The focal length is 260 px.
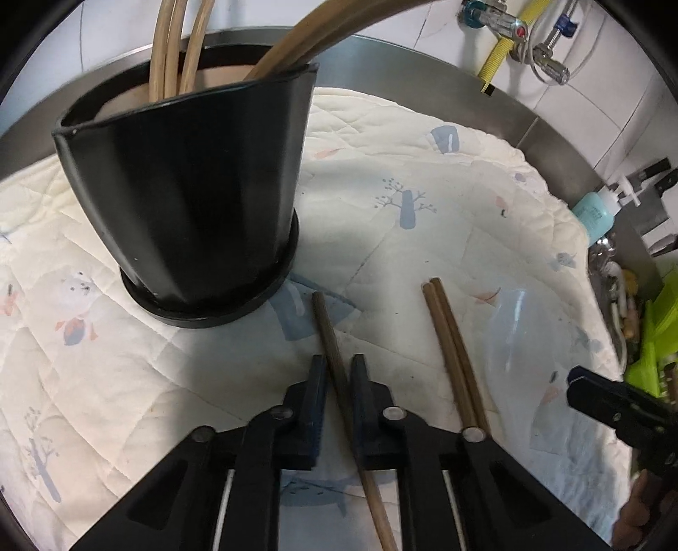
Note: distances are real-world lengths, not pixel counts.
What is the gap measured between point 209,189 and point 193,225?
14 millimetres

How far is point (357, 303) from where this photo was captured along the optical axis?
14.9 centimetres

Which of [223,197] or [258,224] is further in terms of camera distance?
[258,224]

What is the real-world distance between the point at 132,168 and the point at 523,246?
0.30 m

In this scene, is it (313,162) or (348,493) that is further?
(313,162)

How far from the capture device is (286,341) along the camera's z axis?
0.423 feet

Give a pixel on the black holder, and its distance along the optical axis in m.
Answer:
(187, 190), 0.058 m

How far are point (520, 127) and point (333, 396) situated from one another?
51.4 centimetres

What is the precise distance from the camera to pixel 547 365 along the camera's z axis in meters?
0.16

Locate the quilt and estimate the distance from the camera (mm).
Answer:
[424, 178], 224 mm

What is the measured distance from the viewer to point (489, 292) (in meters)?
0.18

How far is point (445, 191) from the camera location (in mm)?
223

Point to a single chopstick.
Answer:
(329, 335)

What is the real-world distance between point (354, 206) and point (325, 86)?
13.0 centimetres

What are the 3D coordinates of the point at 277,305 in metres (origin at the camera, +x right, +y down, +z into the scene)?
(-0.033, 0.006, 0.137)

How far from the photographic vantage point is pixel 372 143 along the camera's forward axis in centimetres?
22.3

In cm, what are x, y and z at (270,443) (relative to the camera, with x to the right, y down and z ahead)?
(-2.0, 4.3, 6.5)

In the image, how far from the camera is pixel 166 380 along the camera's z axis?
10.4 cm

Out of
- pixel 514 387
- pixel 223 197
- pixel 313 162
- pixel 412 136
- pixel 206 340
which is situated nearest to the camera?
pixel 223 197

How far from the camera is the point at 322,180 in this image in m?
0.19
